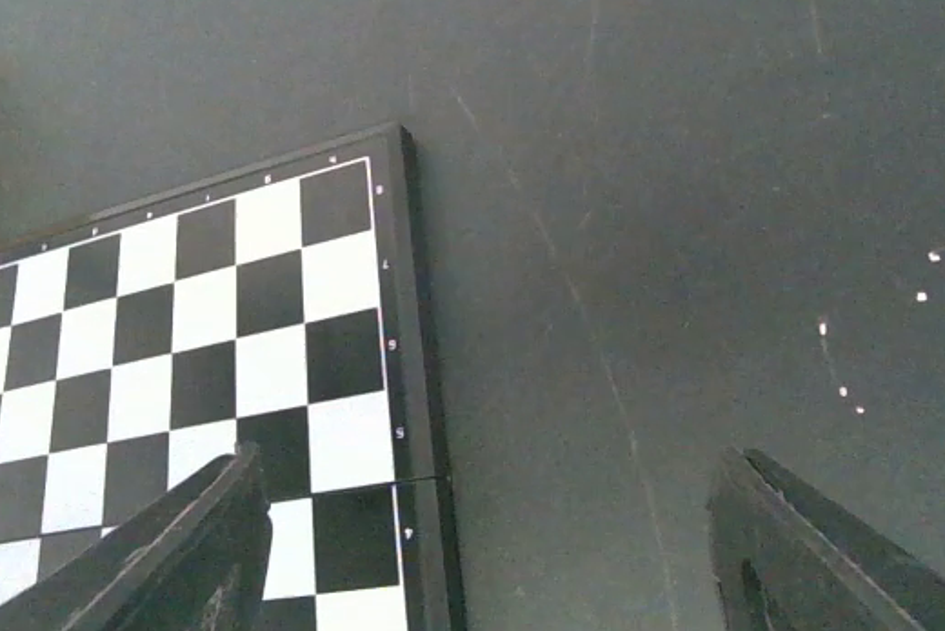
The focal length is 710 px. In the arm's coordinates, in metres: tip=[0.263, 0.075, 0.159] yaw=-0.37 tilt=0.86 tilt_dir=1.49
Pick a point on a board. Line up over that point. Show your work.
Board: pixel (84, 360)
Spot straight below the gripper: (632, 505)
Offset right in the image ≈ -0.228 m
Offset up in the image ≈ 0.059 m
Image right, in the arm's axes = (cos(yaw), sin(yaw)) = (cos(-0.37), sin(-0.37)) = (0.932, -0.362)
Image up, in the arm's axes = (-sin(yaw), cos(yaw)) = (0.362, 0.932)
Move = offset right × image right + offset up × image up = -0.228 × (0.932, -0.362) + 0.059 × (0.362, 0.932) = (-0.191, 0.138) m
Goal = tip + move = (0.263, 0.075) + (-0.191, 0.138) = (0.072, 0.213) m
Length of the move = √((-0.191)² + 0.138²) = 0.236 m
Lined up to begin with (within 0.02 m)? 0.236 ≥ 0.02, so no
